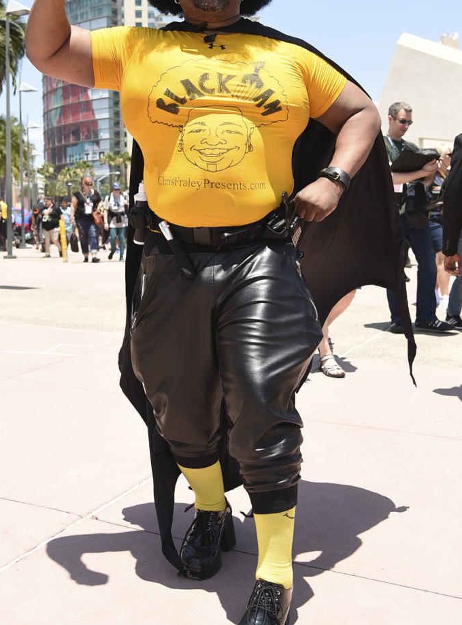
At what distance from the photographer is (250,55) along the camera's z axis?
232cm

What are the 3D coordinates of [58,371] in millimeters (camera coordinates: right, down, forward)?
(-1205, 410, 5515)

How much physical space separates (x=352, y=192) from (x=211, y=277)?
0.89 metres

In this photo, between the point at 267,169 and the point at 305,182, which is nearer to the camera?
the point at 267,169

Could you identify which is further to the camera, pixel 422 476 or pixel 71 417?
pixel 71 417

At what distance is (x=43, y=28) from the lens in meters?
2.27

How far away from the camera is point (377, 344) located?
271 inches

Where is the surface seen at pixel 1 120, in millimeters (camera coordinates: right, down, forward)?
(-16601, -13906, 55979)

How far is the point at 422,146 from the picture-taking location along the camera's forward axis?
37.6 meters

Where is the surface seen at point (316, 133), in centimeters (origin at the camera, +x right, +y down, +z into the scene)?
(30, -63, 274)

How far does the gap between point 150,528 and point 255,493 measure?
850 mm

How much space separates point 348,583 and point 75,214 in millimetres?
15912

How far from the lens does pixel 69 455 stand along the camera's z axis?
12.3 ft

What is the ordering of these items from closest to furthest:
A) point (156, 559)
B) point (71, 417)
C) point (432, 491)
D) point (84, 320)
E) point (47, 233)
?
point (156, 559) → point (432, 491) → point (71, 417) → point (84, 320) → point (47, 233)

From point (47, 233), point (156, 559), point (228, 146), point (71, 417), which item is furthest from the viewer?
point (47, 233)

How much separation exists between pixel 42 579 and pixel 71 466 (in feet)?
3.44

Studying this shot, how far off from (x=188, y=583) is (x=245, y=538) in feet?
1.39

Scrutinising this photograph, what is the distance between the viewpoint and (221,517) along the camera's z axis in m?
2.78

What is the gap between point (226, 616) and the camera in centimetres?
239

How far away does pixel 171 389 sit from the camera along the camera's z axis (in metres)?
2.38

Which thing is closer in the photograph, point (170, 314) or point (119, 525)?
point (170, 314)

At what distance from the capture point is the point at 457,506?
10.7ft

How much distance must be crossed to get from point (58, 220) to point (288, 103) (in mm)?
20322
